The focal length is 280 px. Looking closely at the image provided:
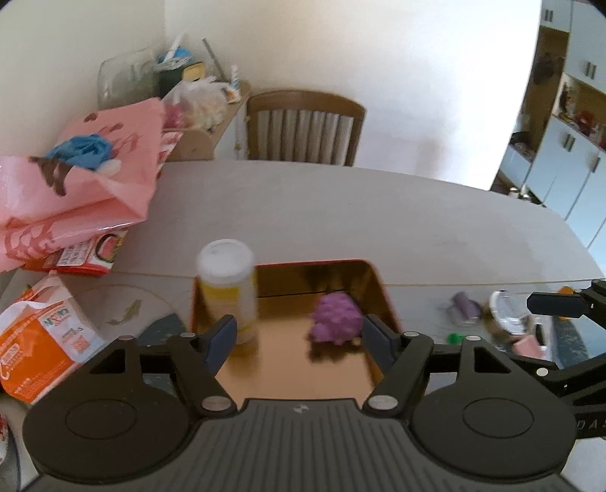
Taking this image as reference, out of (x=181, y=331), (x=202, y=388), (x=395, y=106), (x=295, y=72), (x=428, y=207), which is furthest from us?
(x=395, y=106)

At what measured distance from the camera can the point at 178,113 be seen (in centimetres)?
52.8

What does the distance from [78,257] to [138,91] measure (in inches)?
22.35

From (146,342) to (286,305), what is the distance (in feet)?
0.54

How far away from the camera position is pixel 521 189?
2.15 meters

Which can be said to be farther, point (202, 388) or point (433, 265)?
point (433, 265)

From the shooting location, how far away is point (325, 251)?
1.278 ft

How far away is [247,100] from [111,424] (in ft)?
3.54

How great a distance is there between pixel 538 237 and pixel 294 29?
1034 mm

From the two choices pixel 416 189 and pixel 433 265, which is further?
pixel 416 189

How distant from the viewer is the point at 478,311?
0.962 feet

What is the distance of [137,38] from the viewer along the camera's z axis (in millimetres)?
574

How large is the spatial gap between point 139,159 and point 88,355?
244 mm

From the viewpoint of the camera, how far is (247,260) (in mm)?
212

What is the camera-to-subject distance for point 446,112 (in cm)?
103.8

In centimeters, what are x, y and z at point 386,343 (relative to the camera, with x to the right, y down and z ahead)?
(3.5, 3.7, 10.6)

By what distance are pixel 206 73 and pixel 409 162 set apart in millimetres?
962

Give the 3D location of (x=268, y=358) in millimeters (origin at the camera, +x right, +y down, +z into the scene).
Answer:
(-32, 107, 271)

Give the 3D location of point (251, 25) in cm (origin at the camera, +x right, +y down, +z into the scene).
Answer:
(-18.1, -84.5, 79.5)

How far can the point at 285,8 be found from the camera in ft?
2.47

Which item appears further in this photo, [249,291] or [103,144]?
[103,144]

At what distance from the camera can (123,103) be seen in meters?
0.51

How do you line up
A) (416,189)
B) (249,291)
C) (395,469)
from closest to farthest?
(395,469) → (249,291) → (416,189)
